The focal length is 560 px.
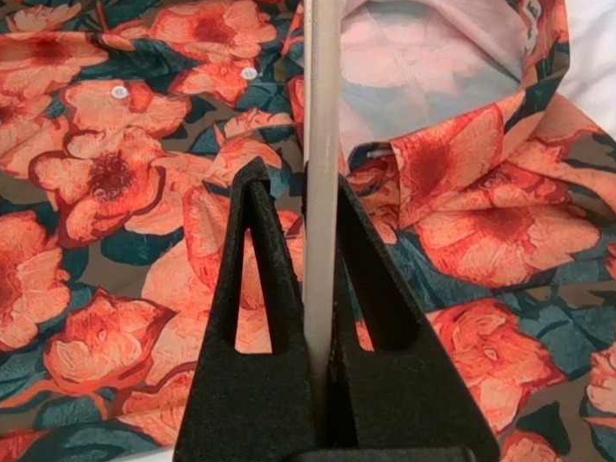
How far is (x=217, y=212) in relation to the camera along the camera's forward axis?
34.1 cm

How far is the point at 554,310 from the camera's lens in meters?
0.30

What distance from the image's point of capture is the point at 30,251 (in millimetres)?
354

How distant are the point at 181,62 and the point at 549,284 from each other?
1.000 ft

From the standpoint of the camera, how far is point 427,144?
0.32m

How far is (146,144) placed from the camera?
1.317 feet

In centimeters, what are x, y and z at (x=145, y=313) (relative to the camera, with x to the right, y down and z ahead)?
(-9.5, 4.8, 32.2)

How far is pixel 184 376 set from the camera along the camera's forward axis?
29.9 cm

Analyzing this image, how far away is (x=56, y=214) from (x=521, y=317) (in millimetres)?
291

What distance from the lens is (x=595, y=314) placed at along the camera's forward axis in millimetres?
297

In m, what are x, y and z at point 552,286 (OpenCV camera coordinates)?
(0.124, 0.028, 0.303)

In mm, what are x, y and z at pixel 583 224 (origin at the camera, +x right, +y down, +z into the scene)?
(152, -4, 328)

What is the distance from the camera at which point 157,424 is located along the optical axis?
280 millimetres

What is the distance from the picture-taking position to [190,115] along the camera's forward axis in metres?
0.41
